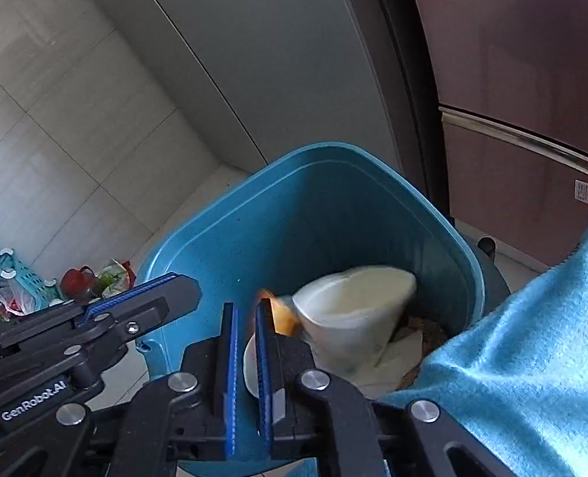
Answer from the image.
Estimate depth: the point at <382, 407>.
About 0.079 meters from the camera.
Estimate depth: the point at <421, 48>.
About 0.526 meters from the camera.
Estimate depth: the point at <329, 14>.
About 0.447 meters from the camera.
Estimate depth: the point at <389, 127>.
About 0.588 meters from the camera.
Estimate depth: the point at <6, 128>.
About 0.810 meters from the camera.
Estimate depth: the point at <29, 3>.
About 0.689 meters from the camera.
